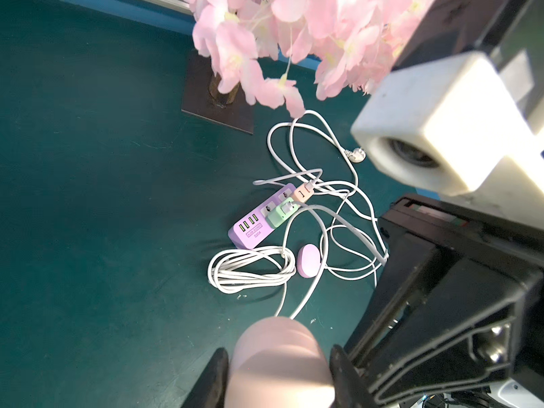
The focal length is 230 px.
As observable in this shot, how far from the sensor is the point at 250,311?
357mm

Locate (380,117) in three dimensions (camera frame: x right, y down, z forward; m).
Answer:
(0.030, -0.021, 0.063)

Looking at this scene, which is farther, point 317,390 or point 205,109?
point 205,109

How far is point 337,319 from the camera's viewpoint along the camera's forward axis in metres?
0.42

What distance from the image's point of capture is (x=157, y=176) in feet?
1.21

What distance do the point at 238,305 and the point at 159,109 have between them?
0.34 m

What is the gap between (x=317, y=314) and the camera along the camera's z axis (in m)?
0.40

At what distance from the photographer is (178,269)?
0.34 metres

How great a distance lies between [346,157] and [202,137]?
346 mm

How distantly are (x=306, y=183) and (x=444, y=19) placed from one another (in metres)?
0.34

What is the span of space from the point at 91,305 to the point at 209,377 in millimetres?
298

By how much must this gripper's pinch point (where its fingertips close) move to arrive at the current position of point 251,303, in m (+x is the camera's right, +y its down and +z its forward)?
(-0.035, 0.094, 0.271)

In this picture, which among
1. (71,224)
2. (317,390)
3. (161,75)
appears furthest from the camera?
(161,75)

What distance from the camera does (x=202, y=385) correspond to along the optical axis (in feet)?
0.23

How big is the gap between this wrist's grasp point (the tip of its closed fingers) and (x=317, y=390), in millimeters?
24

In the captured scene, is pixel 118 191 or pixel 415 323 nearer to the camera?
pixel 415 323

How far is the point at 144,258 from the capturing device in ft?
1.06

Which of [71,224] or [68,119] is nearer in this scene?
[71,224]

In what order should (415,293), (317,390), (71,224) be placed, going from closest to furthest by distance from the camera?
(317,390) < (415,293) < (71,224)

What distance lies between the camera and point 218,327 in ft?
1.08

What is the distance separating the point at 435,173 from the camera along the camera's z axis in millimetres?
59

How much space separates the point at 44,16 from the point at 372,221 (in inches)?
26.87

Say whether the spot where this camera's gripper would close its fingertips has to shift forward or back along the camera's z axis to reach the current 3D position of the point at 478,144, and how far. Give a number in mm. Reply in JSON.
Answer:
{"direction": "back", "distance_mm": 40}

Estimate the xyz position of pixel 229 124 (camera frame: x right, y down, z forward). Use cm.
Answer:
(-8.3, -14.1, 45.8)

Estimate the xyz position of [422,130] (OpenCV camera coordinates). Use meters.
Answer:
(0.034, -0.015, 0.051)

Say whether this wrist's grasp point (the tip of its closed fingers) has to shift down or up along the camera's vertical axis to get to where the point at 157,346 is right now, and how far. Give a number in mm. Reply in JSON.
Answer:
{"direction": "down", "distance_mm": 119}

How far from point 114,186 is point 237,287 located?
226 mm
